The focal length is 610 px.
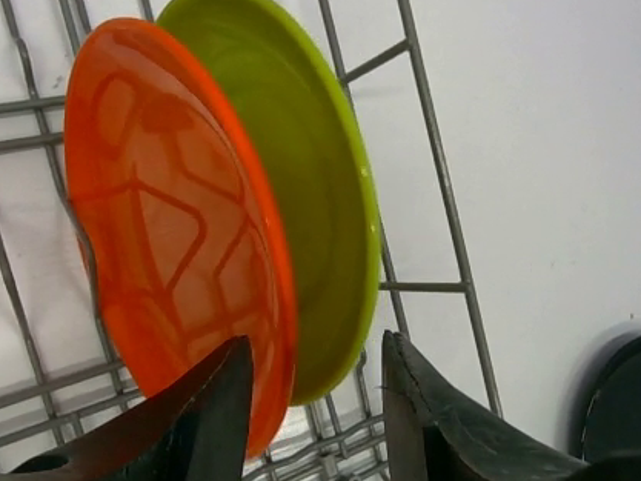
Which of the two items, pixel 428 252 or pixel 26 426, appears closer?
pixel 26 426

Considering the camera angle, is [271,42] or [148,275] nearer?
[271,42]

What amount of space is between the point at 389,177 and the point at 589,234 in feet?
0.541

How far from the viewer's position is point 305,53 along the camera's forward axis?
0.561 ft

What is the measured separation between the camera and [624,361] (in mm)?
401

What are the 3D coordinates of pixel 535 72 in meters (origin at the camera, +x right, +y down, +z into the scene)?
(0.139, -0.108, 0.394)

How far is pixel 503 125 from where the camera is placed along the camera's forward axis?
37.9cm

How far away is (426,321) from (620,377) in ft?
0.527

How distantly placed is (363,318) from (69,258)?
15.0cm

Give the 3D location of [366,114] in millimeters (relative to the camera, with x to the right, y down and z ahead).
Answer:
(25, -68, 335)

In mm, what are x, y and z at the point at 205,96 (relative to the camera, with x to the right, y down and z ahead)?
(-30, -38, 164)

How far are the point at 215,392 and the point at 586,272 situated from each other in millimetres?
361

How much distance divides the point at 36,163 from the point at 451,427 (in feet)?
0.753

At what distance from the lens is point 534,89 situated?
39.3 centimetres

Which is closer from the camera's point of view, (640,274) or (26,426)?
(26,426)

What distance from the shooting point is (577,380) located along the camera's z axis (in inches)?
15.66

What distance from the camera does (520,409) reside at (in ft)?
1.227

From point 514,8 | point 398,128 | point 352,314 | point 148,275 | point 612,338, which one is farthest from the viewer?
point 612,338

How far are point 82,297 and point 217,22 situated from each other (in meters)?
0.135

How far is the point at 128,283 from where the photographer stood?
233 mm

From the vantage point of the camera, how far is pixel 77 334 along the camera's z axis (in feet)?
0.862

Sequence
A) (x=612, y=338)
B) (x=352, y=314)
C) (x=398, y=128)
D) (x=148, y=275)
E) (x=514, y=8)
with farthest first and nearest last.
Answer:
1. (x=612, y=338)
2. (x=514, y=8)
3. (x=398, y=128)
4. (x=148, y=275)
5. (x=352, y=314)

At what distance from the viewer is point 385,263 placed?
331 millimetres
